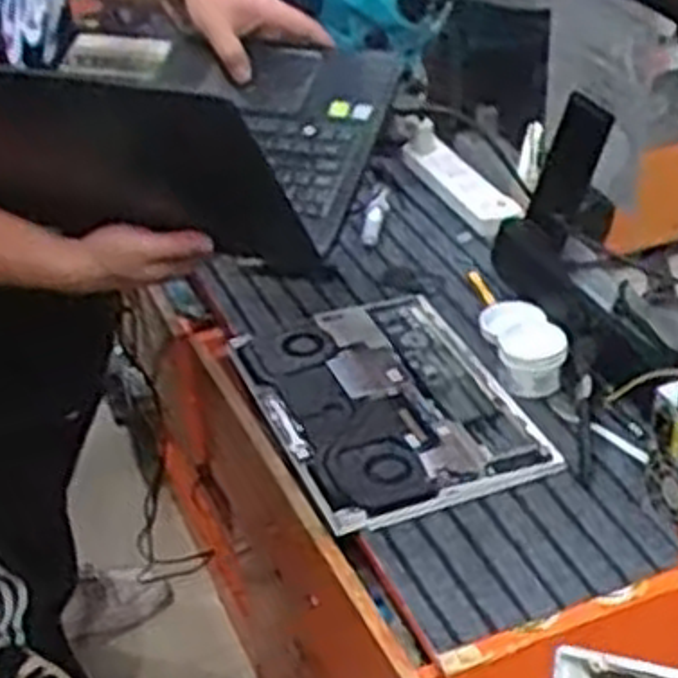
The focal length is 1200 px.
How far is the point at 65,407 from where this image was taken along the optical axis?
150.6 centimetres

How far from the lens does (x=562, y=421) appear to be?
1.331m

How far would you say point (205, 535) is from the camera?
2104 mm

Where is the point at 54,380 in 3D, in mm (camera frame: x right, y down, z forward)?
(-340, 52, 1468)

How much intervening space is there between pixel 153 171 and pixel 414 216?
0.731 metres

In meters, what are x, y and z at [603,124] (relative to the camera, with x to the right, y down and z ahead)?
(0.311, -0.250, 1.412)

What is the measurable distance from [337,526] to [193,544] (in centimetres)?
98.5

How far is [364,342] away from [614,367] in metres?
0.311

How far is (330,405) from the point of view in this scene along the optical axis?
136.9cm

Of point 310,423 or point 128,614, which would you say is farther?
point 128,614

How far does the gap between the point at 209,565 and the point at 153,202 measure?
3.602 ft

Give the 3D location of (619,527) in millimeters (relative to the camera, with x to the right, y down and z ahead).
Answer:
(289, 194, 1204)

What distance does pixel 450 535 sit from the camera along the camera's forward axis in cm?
120.1

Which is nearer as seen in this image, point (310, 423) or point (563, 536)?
point (563, 536)

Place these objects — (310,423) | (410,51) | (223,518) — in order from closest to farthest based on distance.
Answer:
(310,423)
(410,51)
(223,518)

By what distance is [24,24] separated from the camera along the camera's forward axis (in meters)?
1.276

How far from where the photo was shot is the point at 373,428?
130.6 centimetres

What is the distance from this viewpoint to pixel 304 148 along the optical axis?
117.6cm

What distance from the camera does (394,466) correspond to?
1.238m

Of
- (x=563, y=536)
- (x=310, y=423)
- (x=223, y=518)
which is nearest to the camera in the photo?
(x=563, y=536)

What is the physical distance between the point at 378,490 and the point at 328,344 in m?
0.282

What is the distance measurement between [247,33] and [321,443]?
0.434 meters
